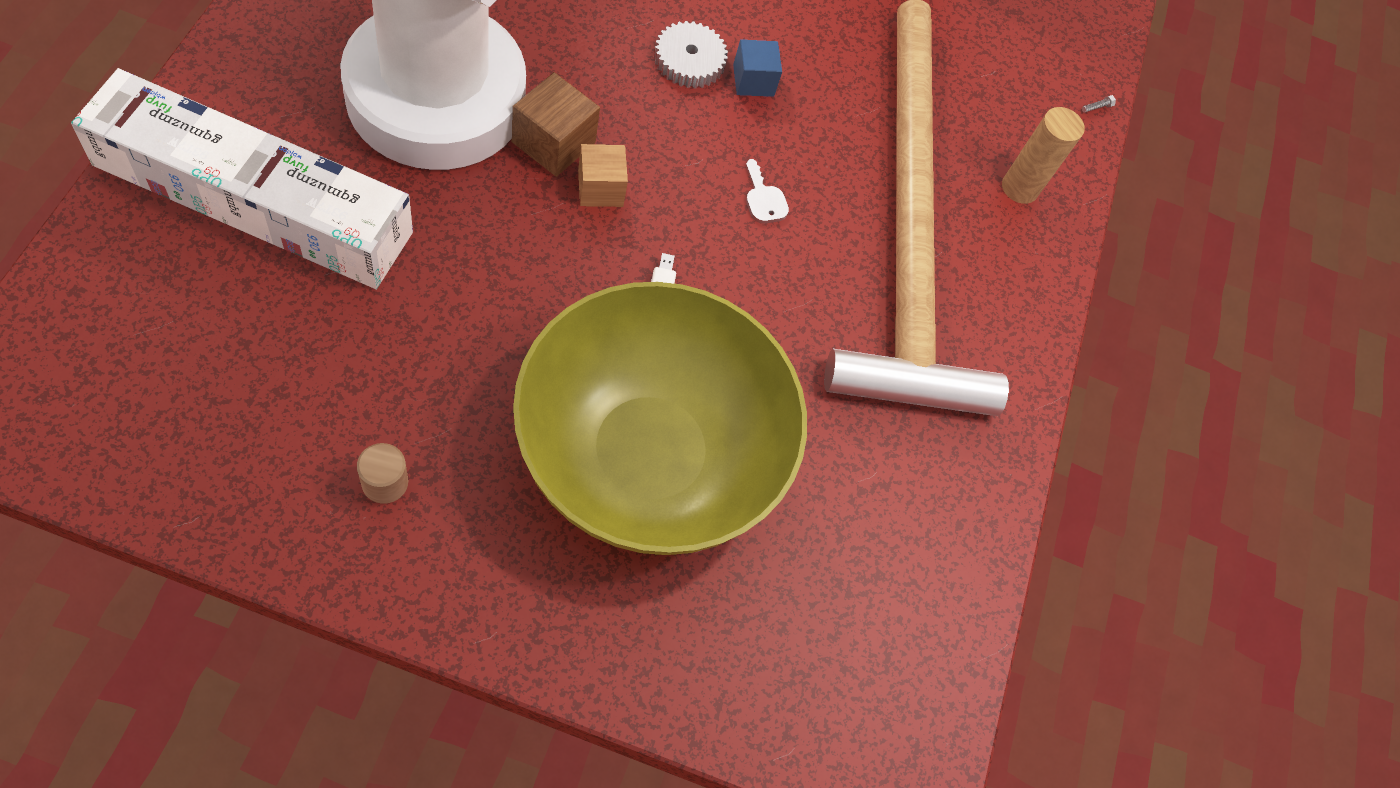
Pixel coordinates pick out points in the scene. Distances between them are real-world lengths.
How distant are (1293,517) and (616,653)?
1.38 meters

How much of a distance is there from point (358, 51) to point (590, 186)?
0.17 metres

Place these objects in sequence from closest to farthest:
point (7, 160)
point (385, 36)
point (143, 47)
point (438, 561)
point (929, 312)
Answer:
point (438, 561)
point (385, 36)
point (929, 312)
point (7, 160)
point (143, 47)

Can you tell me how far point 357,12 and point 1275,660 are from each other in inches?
55.96

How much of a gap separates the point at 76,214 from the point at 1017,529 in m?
0.60

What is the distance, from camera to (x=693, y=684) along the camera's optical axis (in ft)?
2.10

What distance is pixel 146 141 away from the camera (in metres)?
0.68

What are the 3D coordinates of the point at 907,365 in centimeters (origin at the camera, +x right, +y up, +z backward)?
(12.7, 1.7, -71.8)

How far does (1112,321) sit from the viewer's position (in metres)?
1.78

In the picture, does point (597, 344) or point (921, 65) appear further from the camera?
point (921, 65)

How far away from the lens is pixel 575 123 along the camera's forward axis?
0.74 m

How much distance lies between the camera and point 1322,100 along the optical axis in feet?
6.74

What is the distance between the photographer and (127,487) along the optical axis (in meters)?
0.64

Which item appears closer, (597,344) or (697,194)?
(597,344)

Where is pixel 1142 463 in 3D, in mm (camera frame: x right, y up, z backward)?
(635, -100, -1680)

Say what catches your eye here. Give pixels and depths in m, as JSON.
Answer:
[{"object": "hammer", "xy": [915, 259], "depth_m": 0.754}, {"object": "bolt", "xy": [1099, 104], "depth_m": 0.864}]

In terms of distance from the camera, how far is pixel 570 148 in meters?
0.75

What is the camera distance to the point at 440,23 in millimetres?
667
